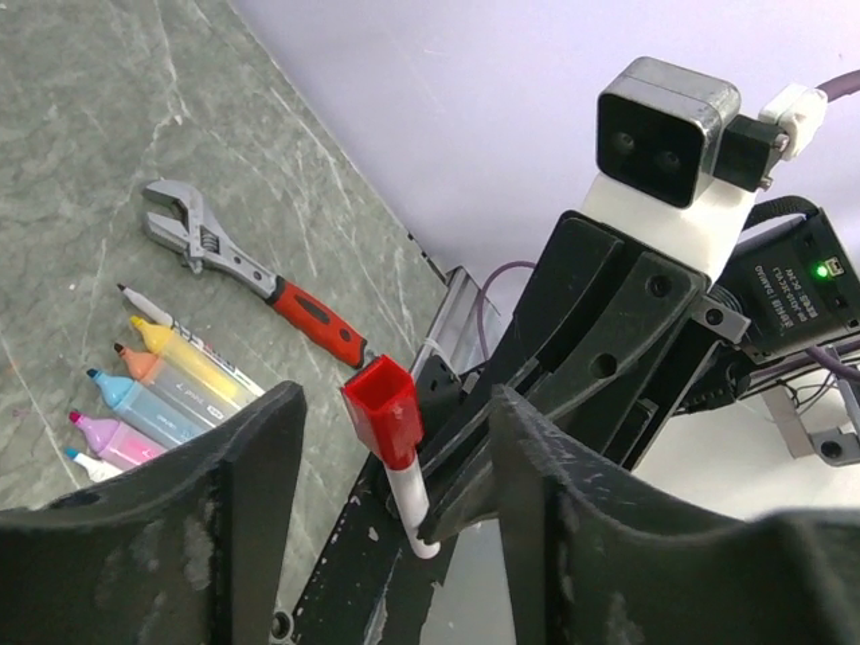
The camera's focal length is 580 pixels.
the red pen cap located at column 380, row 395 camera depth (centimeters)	12.8
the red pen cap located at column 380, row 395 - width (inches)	0.6
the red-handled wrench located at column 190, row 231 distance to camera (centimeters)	43.3
